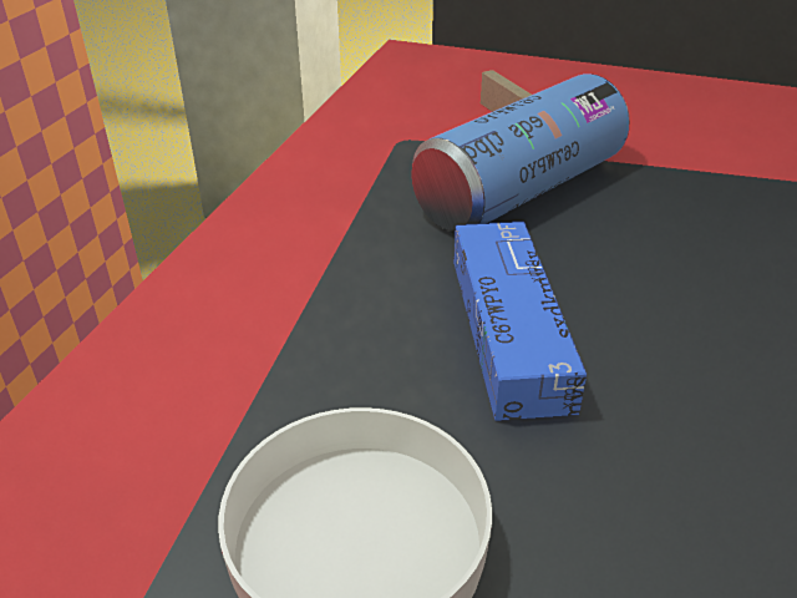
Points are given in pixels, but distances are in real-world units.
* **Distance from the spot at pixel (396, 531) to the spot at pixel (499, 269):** 13.7 cm
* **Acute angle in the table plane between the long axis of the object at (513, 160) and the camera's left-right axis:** 42 degrees
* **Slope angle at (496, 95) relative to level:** 90 degrees
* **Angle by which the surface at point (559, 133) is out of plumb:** 38 degrees
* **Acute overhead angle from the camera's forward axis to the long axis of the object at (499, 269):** 5 degrees
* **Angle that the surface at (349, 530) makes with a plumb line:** 90 degrees
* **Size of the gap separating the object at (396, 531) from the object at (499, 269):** 3.4 cm
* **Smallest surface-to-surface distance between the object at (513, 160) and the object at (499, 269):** 1.1 cm
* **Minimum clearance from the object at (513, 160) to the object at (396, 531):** 14.4 cm
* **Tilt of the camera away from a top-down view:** 52 degrees
